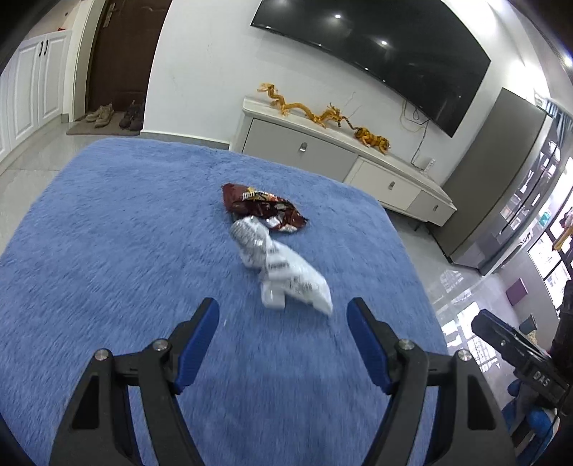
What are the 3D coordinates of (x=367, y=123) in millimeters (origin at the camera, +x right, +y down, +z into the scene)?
(541, -756, 1198)

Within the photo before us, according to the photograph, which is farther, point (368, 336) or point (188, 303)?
point (188, 303)

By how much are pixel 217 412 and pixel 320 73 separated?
1358 mm

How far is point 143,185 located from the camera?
23.7 cm

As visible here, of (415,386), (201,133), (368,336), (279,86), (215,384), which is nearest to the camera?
(415,386)

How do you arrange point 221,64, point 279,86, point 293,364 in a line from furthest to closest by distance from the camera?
point 279,86 > point 221,64 > point 293,364

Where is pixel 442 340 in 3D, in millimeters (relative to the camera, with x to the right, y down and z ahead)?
(237, 147, 239)

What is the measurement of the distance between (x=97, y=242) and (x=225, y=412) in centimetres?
19.7

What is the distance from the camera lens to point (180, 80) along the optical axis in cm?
86.5

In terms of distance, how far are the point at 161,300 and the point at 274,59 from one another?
1.229m

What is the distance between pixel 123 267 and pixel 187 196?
0.123m

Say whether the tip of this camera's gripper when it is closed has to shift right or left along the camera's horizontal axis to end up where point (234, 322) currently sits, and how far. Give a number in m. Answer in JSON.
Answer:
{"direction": "left", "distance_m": 0.041}

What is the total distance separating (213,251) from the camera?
215 millimetres

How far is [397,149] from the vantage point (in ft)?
4.439

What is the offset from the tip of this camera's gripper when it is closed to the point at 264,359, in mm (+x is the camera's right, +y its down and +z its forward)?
(-15, 62, 31)

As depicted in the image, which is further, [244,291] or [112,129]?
[112,129]

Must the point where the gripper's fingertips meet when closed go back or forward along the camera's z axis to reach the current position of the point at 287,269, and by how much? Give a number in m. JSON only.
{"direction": "forward", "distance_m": 0.044}

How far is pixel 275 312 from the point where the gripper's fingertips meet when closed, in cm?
7.1

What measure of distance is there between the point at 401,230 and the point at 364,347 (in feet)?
5.430

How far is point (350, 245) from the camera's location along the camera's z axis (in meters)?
0.301

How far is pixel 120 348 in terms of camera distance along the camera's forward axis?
12.0cm

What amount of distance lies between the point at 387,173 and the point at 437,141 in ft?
2.356

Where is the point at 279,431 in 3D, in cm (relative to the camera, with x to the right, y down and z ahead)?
(-0.3, 14.5, 12.2)

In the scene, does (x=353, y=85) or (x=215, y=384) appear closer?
(x=215, y=384)

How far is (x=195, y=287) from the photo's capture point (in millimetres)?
183

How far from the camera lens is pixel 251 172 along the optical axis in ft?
1.096

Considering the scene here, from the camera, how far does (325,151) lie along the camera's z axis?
3.379 ft
